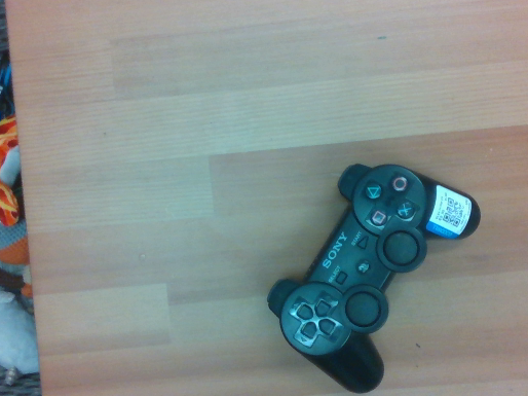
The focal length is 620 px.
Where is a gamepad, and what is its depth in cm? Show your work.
Position in the image: (329, 311)
Edge pixels: (309, 360), (424, 176)
Apparent size = √((424 - 309)² + (360 - 176)²) = 217 px
True size ≈ 13.0 cm
Depth = focal length · true size / apparent size = 620 · 13.0 / 217 = 37.1 cm
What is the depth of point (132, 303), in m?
0.418
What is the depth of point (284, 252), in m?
0.415
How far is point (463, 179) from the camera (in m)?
0.411
